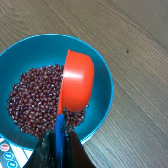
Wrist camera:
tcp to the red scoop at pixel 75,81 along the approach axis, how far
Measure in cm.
It's 4.4 centimeters.
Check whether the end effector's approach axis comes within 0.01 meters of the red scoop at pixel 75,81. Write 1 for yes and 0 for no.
0
